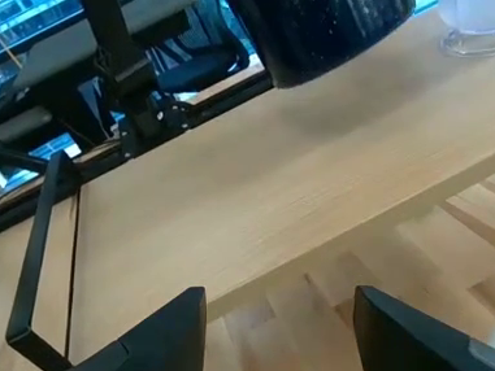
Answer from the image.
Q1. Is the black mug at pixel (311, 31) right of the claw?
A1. Yes

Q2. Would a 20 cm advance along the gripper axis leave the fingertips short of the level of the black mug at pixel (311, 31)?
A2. No

